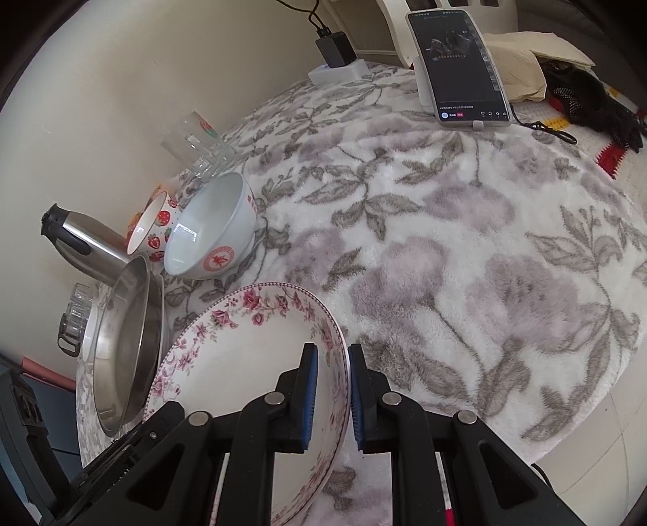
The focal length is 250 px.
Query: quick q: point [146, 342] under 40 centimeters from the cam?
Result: Yep
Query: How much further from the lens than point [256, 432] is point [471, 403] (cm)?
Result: 4.2
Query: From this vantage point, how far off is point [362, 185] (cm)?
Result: 19.8
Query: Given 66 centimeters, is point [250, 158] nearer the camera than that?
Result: Yep
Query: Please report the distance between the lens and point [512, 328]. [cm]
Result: 10.9
